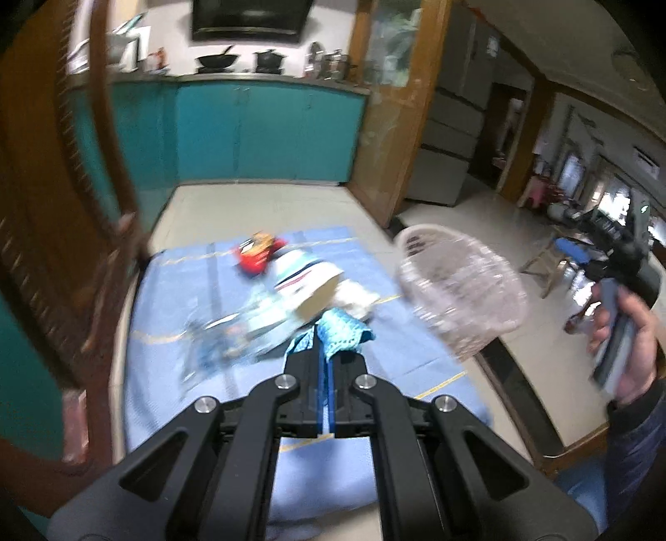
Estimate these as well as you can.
gripper opening for the red packet (centimeters):
7.4
closer to camera (the blue tablecloth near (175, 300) vs the red packet):
blue tablecloth
nearer the camera, the striped white carton or the white lattice basket:
striped white carton
direct distance the striped white carton near (304, 283)–the white lattice basket near (458, 291) (centimeters):
39.2
